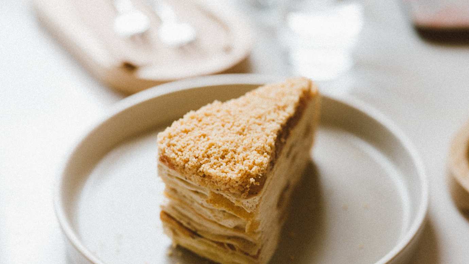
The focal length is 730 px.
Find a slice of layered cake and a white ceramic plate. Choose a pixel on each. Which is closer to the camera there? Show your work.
Slice of layered cake: at (236, 171), depth ~ 34.5 cm
White ceramic plate: at (317, 231), depth ~ 39.5 cm
Depths: 34.5 < 39.5
Answer: slice of layered cake
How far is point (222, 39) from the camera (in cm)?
52.5
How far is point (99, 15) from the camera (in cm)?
52.5
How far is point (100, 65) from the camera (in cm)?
47.9
